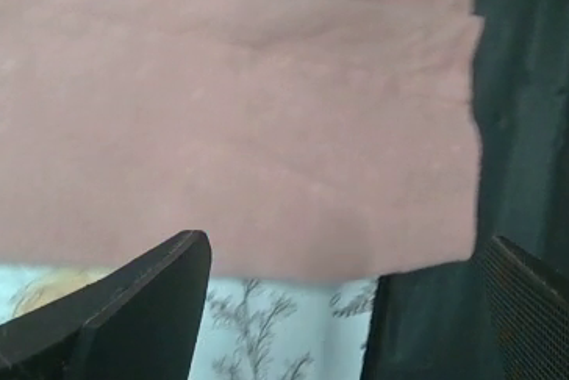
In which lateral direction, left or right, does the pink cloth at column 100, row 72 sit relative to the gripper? Left
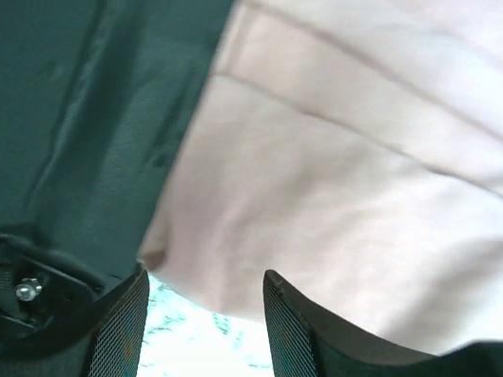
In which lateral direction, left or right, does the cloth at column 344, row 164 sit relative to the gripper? Right
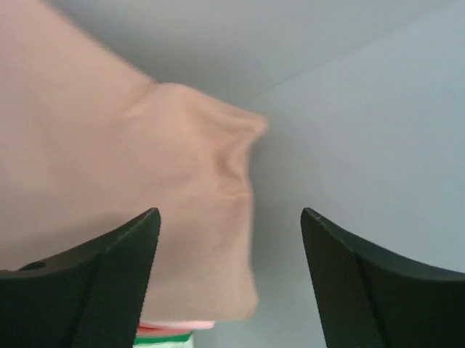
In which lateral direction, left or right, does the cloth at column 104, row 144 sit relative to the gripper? Left
